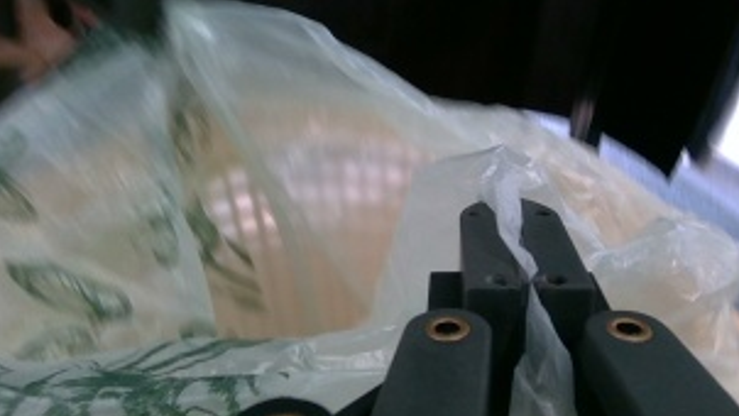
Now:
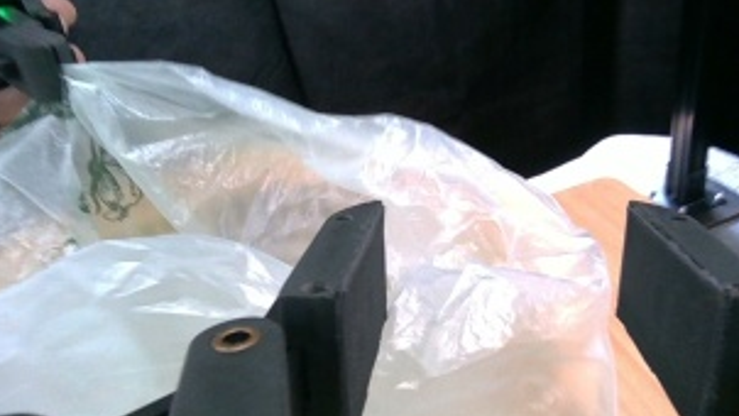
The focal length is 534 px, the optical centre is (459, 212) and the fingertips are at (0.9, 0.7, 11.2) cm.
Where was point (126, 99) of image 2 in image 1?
[243, 50]
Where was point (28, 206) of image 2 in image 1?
[109, 150]
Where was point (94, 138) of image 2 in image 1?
[190, 83]
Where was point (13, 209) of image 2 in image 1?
[94, 151]
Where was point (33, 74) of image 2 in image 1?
[128, 3]
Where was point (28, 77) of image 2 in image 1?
[121, 5]
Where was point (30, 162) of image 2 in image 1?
[121, 103]
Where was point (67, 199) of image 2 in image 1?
[156, 145]
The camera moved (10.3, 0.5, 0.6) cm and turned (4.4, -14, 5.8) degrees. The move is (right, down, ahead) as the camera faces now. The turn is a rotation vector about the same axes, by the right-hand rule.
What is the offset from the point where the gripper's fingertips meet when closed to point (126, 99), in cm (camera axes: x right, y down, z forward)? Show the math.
Same point in image 1: (243, 50)
Lens distortion: small
Corrected for the turn = (243, 50) rotated by (-4.4, 14, -5.8) degrees = (374, 117)
Parallax in x = 374 - 126 = 248 px
Pixels from centre = 374 - 459 = -85 px
Depth = (focal length * move right - pixels from centre * move ahead) / parallax = (534 * 10.3 - (-85) * 0.6) / 248 = (5500.2 - (-51)) / 248 = 5551.2 / 248 = 22.4 cm
Right of the camera = (x - centre x) * depth / focal length = (126 - 459) * 22.4 / 534 = -14.0 cm
Down from the camera = (y - centre y) * depth / focal length = (99 - 212) * 22.4 / 534 = -4.7 cm
From the fingertips = (right, down, depth) - fingertips = (-14.0, -4.7, 22.4) - (0.9, 0.7, 11.2) = (-14.9, -5.4, 11.2) cm
Would closing now pinch that exact spot? no
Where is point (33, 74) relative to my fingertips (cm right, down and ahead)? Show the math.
Same point in image 1: (128, 3)
Lens distortion: small
Corrected for the turn = (128, 3) rotated by (-4.4, 14, -5.8) degrees = (278, 93)
Parallax in x = 278 - 33 = 245 px
Pixels from centre = 278 - 459 = -181 px
Depth = (focal length * move right - pixels from centre * move ahead) / parallax = (534 * 10.3 - (-181) * 0.6) / 245 = (5500.2 - (-108.6)) / 245 = 5608.8 / 245 = 22.9 cm
Right of the camera ≈ -18.5 cm
Down from the camera ≈ -6.0 cm
From the fingertips = (right, down, depth) - fingertips = (-18.5, -6.0, 22.9) - (0.9, 0.7, 11.2) = (-19.4, -6.7, 11.7) cm
Would closing now pinch that exact spot? no
